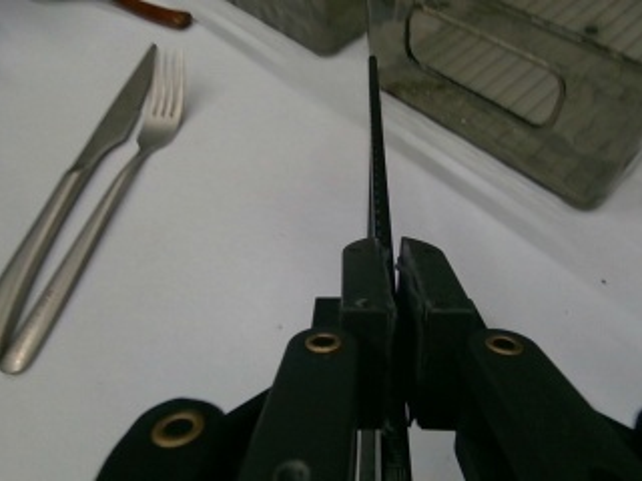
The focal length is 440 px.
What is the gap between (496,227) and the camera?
0.20m

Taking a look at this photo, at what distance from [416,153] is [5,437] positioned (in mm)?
219

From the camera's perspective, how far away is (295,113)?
256mm

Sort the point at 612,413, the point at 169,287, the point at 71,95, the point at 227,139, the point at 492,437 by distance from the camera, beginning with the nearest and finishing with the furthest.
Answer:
the point at 492,437
the point at 612,413
the point at 169,287
the point at 227,139
the point at 71,95

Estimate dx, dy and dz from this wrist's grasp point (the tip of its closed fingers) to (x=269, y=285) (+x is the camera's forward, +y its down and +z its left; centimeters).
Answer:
(8.4, 1.4, 3.7)

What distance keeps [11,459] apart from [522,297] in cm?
21.0

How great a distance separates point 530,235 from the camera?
19.3 centimetres

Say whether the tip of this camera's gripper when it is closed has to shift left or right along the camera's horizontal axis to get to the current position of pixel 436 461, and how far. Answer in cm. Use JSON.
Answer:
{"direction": "right", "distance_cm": 2.4}

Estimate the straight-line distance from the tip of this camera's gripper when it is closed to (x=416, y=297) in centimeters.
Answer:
3.3

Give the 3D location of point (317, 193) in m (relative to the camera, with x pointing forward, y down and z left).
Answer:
(0.220, -0.024, 0.001)

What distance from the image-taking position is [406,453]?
78mm

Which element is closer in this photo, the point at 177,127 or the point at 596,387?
the point at 596,387

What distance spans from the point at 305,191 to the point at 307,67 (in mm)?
102

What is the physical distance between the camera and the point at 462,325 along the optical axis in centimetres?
7.1

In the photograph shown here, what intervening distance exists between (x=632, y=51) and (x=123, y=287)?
315 mm

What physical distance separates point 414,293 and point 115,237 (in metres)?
0.19

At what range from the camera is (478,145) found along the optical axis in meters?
0.23

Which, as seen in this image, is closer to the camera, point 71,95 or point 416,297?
point 416,297

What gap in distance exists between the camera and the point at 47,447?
171 mm

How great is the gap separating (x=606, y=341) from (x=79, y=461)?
206 millimetres

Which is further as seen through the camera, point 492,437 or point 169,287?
point 169,287

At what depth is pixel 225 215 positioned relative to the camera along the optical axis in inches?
8.71

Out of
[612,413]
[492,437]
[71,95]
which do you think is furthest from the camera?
[71,95]

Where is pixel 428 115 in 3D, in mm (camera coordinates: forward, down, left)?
(242, -70, -60)

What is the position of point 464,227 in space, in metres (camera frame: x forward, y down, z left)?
(0.199, -0.006, -0.067)

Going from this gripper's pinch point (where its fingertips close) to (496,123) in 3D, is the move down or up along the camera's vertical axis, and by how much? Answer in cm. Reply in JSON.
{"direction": "up", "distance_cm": 6.4}

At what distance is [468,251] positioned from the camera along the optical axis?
0.19m
